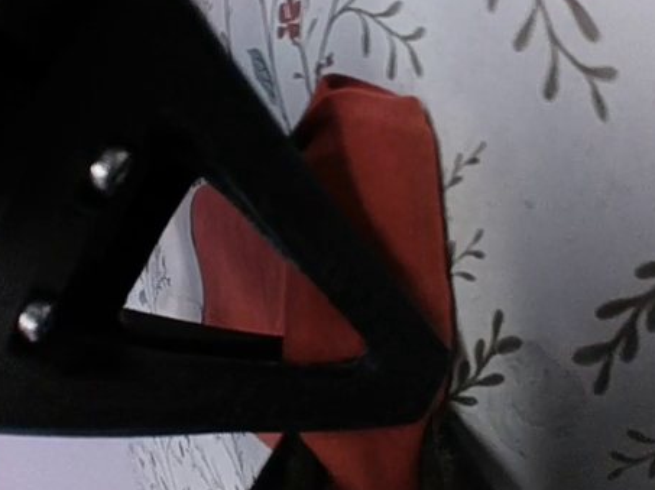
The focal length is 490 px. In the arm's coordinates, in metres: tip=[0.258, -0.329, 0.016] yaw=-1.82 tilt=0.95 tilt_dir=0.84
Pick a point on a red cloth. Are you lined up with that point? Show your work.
Red cloth: pixel (366, 139)
Spot straight below the gripper: (417, 416)
Gap right in the image ≈ -0.003 m
Gap up in the image ≈ 0.060 m
Image right, in the arm's axes = (cos(yaw), sin(yaw)) = (cos(-1.82), sin(-1.82)) = (-0.247, -0.969)
Image up, in the arm's axes = (-sin(yaw), cos(yaw)) = (0.969, -0.247)
Move = gap right * image right + gap up * image up = -0.003 * (-0.247, -0.969) + 0.060 * (0.969, -0.247) = (0.059, -0.012) m
Goal = tip + move = (0.258, -0.329) + (0.059, -0.012) = (0.317, -0.341) m
Distance to move = sqrt(0.059^2 + (-0.012)^2) = 0.060 m
Lined up (within 0.02 m)? 0.060 >= 0.02, so no
